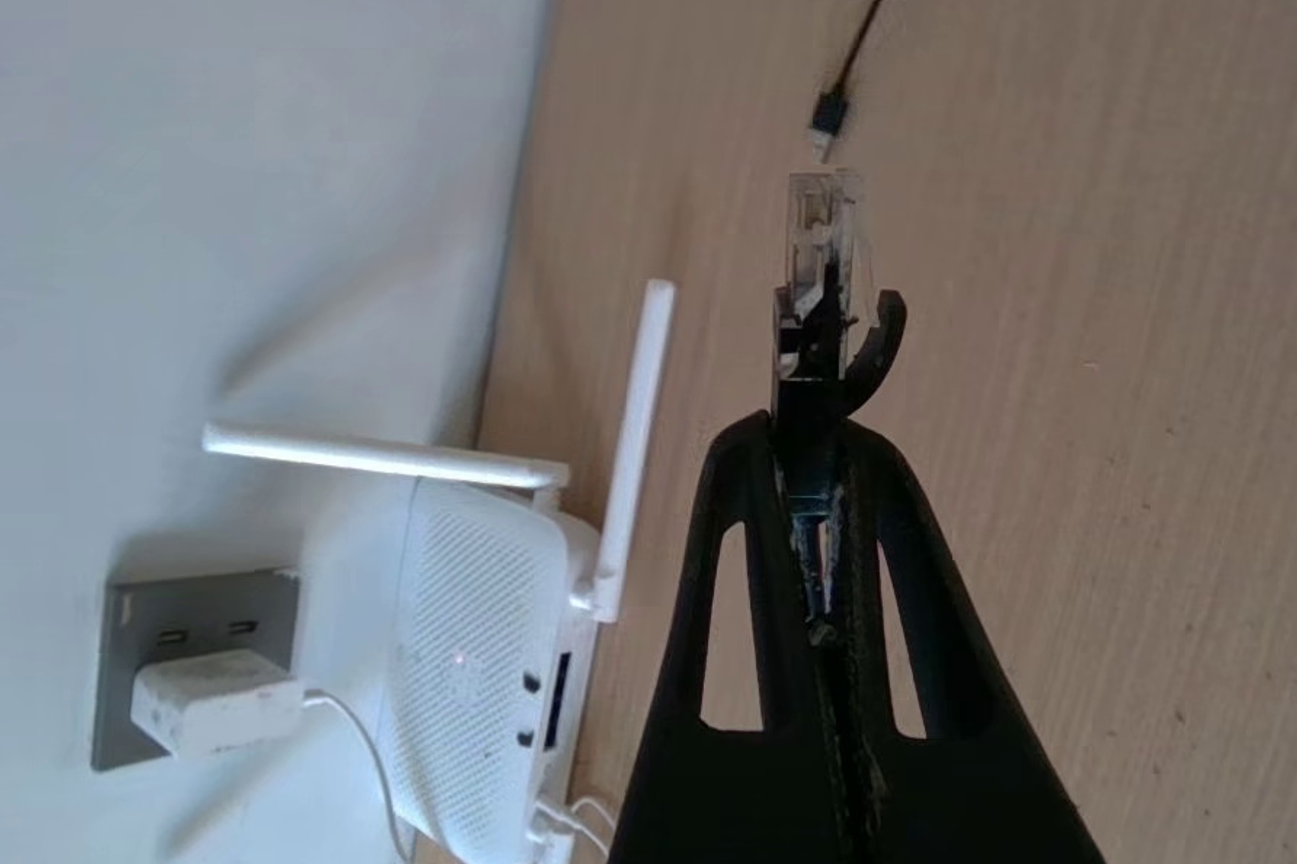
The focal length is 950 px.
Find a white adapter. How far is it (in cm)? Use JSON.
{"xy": [217, 701], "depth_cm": 41.8}
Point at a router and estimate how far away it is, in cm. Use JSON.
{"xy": [474, 682], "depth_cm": 54.4}
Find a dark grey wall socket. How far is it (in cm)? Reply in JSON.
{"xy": [197, 608], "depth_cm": 43.1}
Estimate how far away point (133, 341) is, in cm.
38.7
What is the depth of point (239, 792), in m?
0.476
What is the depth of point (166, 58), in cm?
37.0
